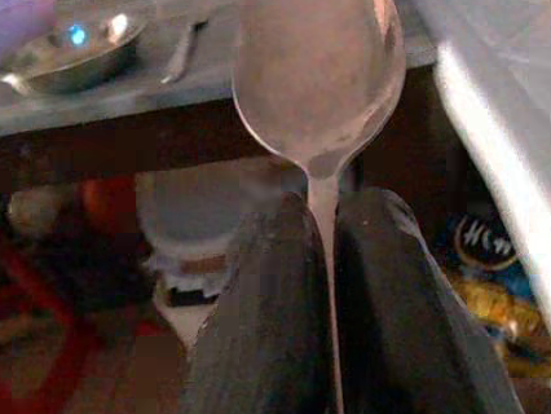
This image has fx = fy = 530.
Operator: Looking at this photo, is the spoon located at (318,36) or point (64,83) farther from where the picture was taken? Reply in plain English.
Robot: It's point (64,83).
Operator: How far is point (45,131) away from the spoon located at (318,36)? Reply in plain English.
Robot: ~393 millimetres
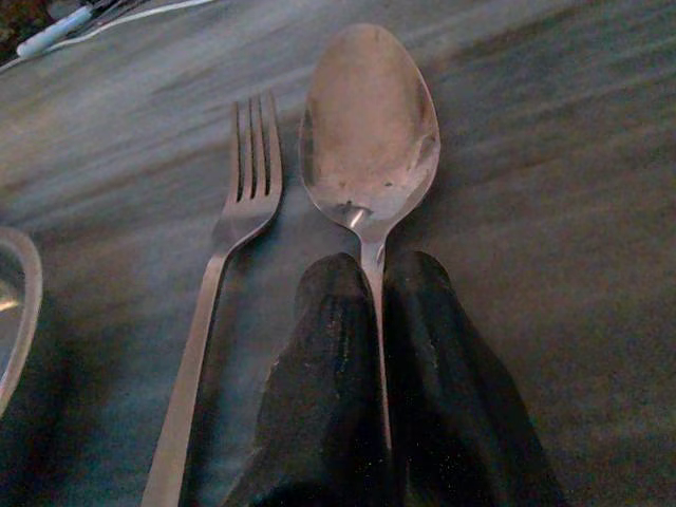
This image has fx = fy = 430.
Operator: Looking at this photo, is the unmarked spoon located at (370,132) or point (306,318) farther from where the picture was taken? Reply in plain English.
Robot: It's the unmarked spoon located at (370,132).
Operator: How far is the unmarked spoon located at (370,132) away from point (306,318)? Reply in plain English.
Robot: ~70 millimetres
